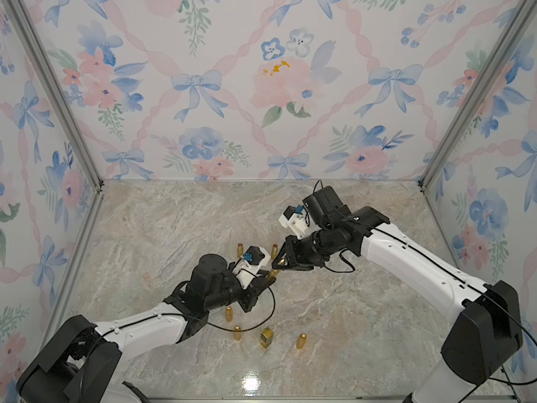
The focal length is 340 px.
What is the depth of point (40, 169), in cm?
95.5
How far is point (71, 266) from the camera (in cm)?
107.3
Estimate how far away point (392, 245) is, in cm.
55.4
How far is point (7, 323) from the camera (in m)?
0.799
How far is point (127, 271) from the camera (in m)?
1.006
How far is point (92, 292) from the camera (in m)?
0.965
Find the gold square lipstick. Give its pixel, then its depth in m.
(266, 335), 0.825 m
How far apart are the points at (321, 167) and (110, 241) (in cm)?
75.5
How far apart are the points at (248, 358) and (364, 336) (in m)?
0.305
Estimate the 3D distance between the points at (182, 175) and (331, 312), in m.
0.694
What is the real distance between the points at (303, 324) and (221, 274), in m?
0.360
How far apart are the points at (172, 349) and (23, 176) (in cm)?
57.1
